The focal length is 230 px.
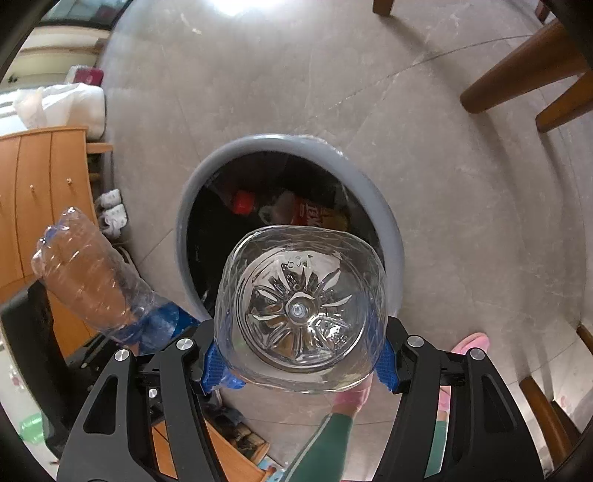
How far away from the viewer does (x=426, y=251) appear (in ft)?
1.122

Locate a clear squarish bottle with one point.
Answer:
(300,308)

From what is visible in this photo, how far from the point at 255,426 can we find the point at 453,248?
3.111ft

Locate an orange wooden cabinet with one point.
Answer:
[41,178]

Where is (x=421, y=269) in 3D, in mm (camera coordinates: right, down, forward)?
(207, 47, 351)

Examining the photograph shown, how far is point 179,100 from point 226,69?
0.174 metres

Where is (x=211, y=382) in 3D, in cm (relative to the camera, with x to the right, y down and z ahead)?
(-3.5, 5.4, 7.1)

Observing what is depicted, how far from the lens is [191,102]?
45.8cm

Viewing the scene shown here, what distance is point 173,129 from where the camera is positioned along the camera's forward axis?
0.500 meters

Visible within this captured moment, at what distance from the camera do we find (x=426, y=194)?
0.321m

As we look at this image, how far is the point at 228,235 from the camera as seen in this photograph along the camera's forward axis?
276 mm

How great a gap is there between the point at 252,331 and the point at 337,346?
0.116 feet

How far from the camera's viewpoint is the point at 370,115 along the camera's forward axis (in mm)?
324

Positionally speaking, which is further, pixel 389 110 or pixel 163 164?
pixel 163 164

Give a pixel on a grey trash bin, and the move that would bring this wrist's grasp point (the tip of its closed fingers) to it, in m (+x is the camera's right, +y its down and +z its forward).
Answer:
[386,219], offset (0.055, -0.051, 0.014)

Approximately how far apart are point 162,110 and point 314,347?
28.92 inches

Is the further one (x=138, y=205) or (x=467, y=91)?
(x=138, y=205)

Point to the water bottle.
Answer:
[96,286]

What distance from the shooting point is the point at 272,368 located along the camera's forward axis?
0.082 meters

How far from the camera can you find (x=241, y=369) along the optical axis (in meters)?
0.083

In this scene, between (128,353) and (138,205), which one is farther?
(138,205)
